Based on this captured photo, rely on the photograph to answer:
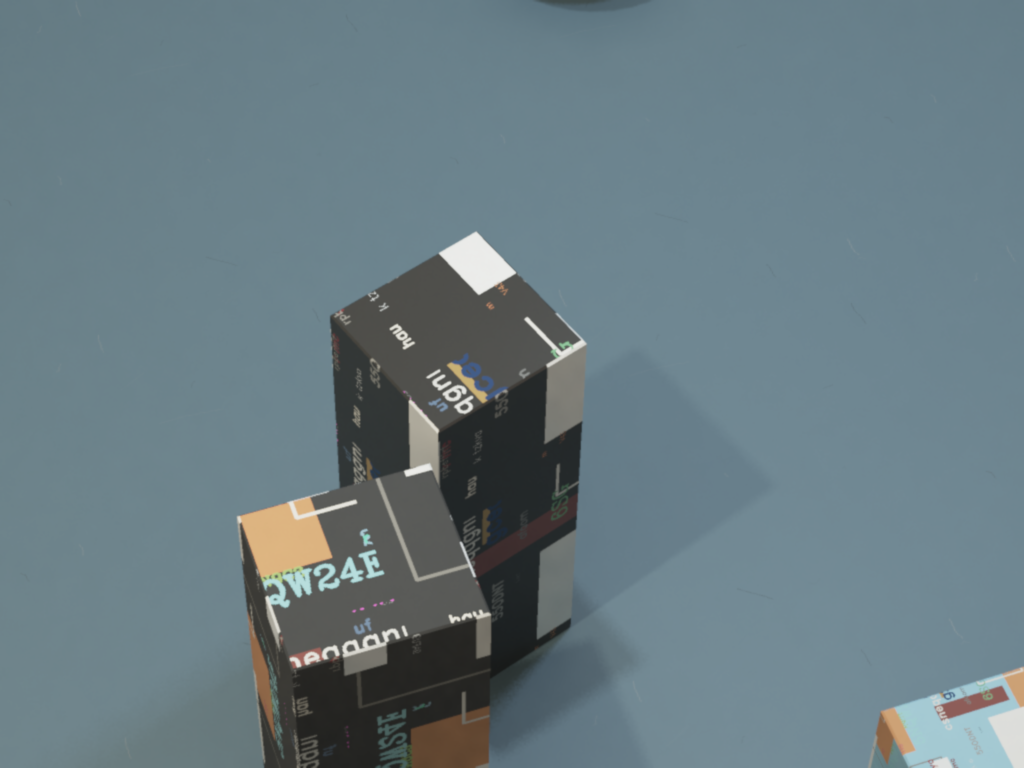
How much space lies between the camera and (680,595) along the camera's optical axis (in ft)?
4.119

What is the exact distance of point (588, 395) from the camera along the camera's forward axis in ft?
4.328

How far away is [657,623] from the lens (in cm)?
124.7

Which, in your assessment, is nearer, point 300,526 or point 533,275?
point 300,526

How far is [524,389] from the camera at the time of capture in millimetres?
1080

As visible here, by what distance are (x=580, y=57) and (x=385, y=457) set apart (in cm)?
38.5

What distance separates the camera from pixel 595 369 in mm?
1328

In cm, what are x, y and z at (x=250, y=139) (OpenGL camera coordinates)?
(-12.6, 11.8, -140.9)

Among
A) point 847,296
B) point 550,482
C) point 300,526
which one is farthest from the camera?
point 847,296

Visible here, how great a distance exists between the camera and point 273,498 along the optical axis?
128.3 cm

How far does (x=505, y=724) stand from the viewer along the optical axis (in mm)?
1216

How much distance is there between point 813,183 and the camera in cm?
139.7

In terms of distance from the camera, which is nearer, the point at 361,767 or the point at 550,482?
the point at 361,767

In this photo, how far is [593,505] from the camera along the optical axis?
128.3cm

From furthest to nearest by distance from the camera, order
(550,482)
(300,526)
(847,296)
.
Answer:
(847,296) > (550,482) > (300,526)

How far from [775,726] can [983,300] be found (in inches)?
9.96

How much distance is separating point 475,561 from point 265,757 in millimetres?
116

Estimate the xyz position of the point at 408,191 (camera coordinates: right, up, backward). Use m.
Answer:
(-0.049, 0.092, -1.390)

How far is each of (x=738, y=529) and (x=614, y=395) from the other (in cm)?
9.0

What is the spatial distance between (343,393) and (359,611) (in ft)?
0.440

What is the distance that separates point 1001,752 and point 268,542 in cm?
29.3

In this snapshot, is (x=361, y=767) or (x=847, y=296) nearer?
(x=361, y=767)

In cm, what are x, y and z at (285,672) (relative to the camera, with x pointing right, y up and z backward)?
(-7.9, -10.1, -101.7)
